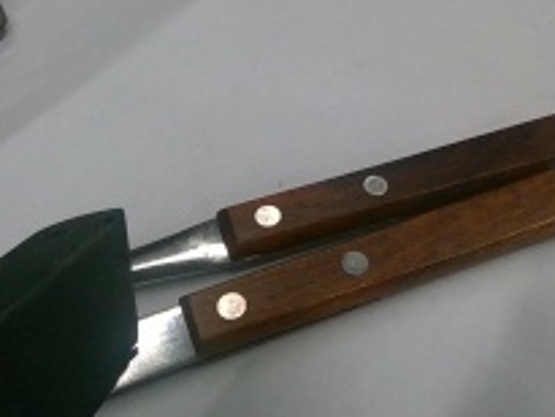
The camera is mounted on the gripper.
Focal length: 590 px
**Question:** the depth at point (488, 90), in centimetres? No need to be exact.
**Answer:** about 18 cm

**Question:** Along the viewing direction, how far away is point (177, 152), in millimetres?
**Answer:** about 161 mm

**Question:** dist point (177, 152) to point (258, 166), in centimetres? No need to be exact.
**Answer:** about 2 cm

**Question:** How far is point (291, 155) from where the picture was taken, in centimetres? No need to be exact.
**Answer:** about 16 cm

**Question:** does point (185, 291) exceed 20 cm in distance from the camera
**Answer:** no

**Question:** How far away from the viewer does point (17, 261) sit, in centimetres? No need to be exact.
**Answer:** about 8 cm

